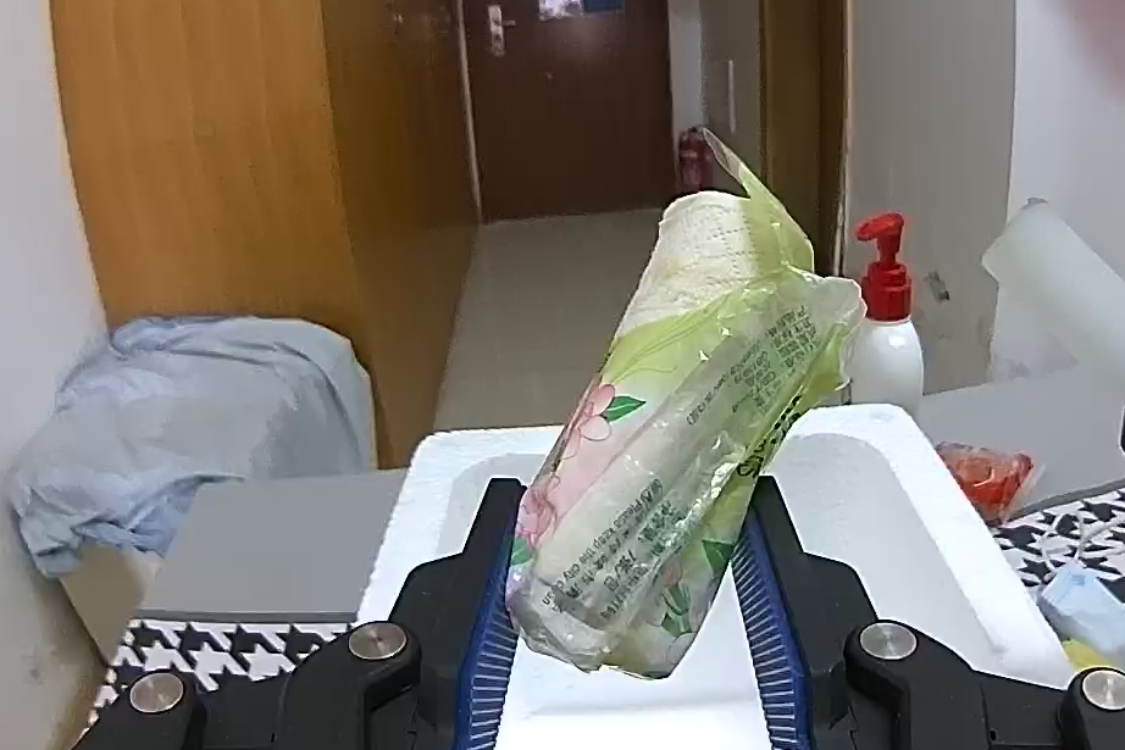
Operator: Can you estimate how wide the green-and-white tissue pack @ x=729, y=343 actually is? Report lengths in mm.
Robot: 29 mm
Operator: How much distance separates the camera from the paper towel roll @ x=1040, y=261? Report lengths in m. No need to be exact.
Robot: 0.13 m
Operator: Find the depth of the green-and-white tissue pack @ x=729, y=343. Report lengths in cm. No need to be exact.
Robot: 11 cm
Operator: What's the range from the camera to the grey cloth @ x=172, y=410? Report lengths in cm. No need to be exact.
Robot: 108 cm
